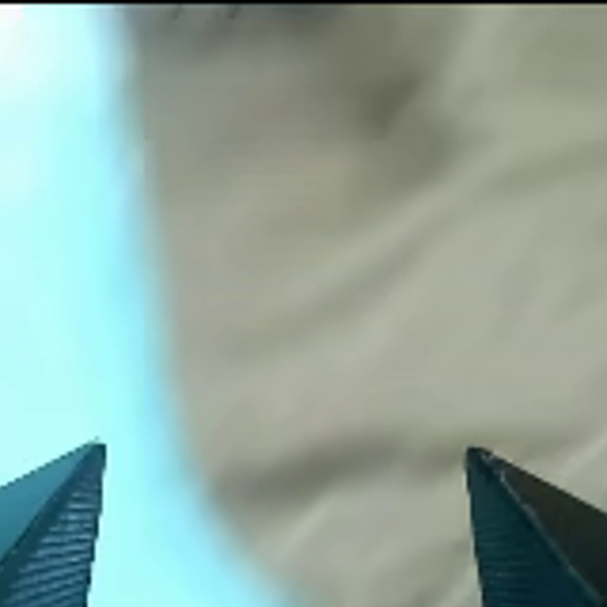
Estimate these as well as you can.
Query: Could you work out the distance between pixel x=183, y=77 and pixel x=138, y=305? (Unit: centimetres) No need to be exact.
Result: 6
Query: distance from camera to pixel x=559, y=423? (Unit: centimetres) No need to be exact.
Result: 31
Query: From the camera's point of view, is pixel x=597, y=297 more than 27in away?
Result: No
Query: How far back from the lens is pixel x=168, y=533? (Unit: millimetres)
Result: 274
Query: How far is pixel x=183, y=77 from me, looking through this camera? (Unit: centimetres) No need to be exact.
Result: 20
